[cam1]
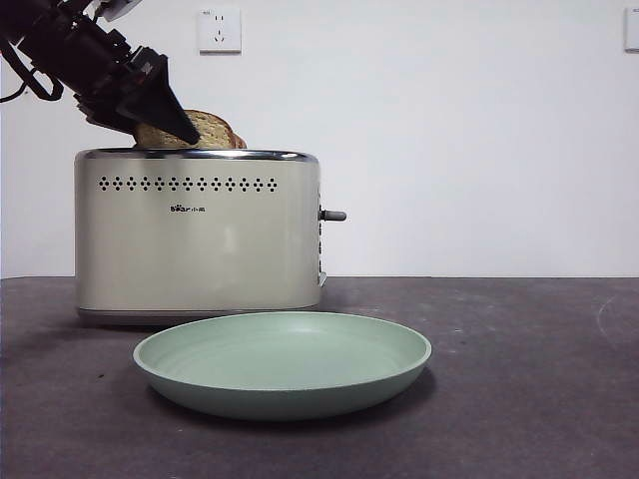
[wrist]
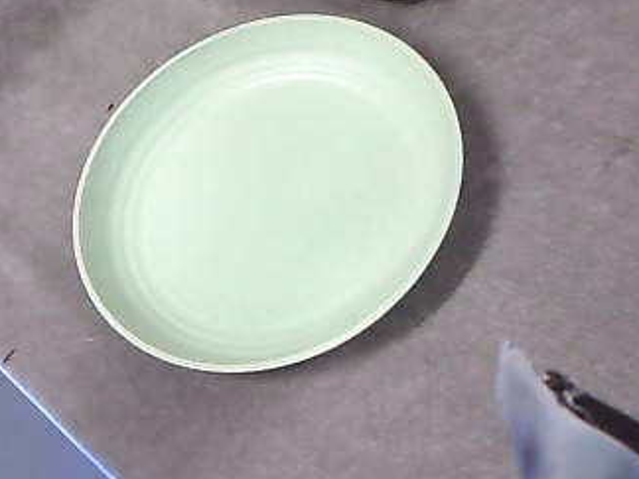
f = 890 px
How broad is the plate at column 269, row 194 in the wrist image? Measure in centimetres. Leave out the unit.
19.7

